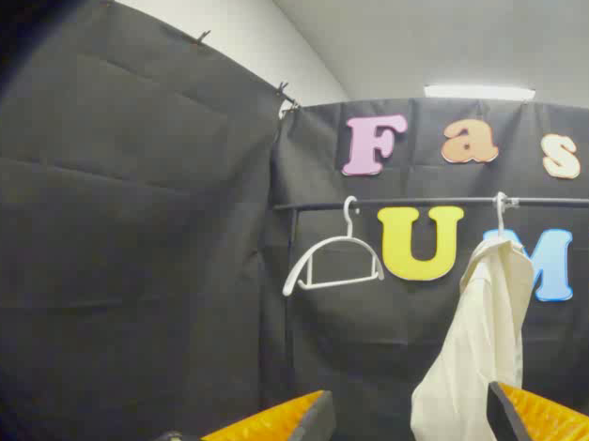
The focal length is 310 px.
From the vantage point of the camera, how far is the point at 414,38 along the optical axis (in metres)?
2.172

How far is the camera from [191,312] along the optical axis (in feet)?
3.364

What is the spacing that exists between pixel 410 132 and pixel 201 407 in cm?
158.6

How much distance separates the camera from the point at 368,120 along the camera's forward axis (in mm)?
1377

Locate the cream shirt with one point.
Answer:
[475,372]

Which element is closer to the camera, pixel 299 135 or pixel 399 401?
pixel 399 401

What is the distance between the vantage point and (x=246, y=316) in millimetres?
1210

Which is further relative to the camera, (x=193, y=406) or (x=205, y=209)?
(x=205, y=209)

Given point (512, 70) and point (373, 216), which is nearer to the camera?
point (373, 216)

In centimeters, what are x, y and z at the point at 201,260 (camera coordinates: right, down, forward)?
(-37.0, 16.0, 111.8)

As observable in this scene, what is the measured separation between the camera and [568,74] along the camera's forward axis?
156.8 centimetres

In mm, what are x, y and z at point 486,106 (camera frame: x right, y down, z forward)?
(820, -638, 1086)

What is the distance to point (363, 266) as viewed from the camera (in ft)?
3.797

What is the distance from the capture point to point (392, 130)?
1.304 metres

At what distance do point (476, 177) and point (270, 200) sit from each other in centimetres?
94.8

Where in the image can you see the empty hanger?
[333,262]

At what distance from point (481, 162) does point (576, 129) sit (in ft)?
1.634

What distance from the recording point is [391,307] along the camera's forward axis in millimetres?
1046

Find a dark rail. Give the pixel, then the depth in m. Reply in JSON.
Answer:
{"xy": [558, 203], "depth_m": 0.390}

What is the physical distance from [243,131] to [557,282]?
5.061ft
